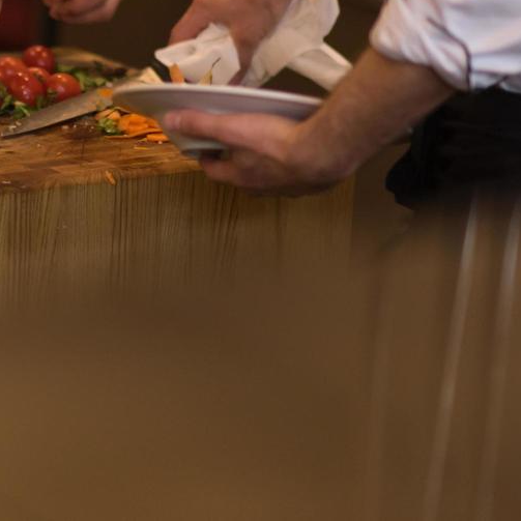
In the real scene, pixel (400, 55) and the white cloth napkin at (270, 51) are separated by 45 cm, point to point.
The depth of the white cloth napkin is 292 cm.
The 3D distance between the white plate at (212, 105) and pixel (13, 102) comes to 40 cm.
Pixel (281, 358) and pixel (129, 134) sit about 82 cm from each other.
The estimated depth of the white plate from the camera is 263 cm.
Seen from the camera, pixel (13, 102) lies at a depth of 298 cm.
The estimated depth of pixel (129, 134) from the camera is 293 cm.
